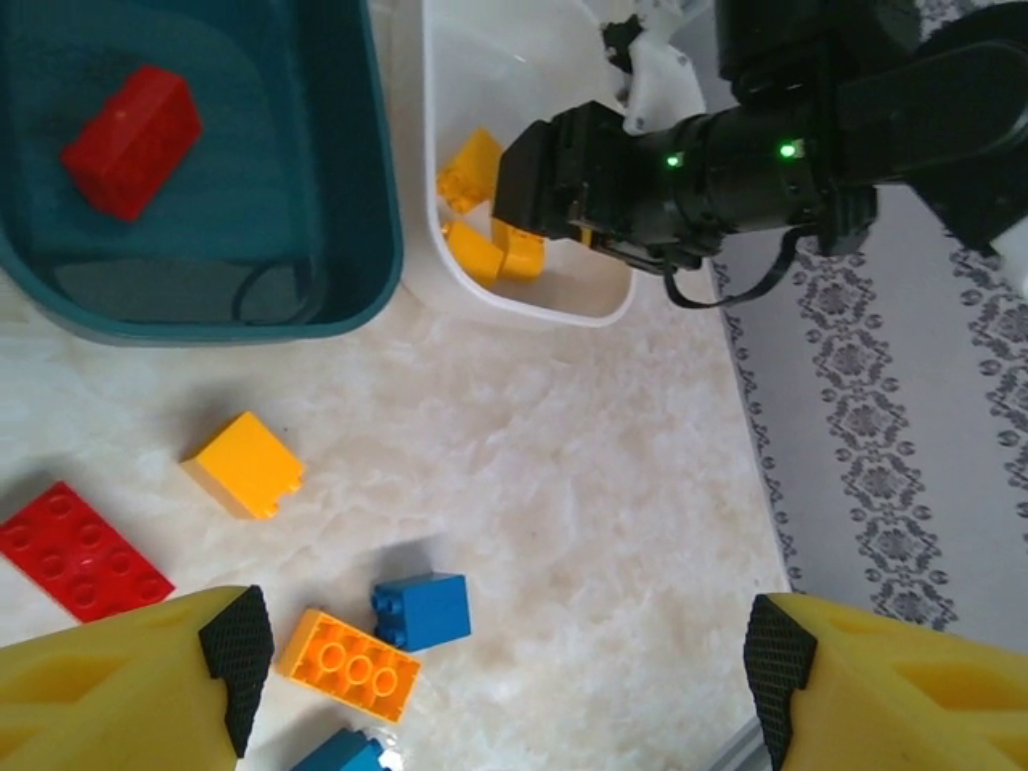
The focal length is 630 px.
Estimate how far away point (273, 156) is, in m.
0.346
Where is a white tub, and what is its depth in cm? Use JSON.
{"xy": [482, 66], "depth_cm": 45.3}
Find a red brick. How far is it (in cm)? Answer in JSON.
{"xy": [134, 142], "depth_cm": 27.1}
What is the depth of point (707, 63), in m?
0.666
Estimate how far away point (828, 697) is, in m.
0.072
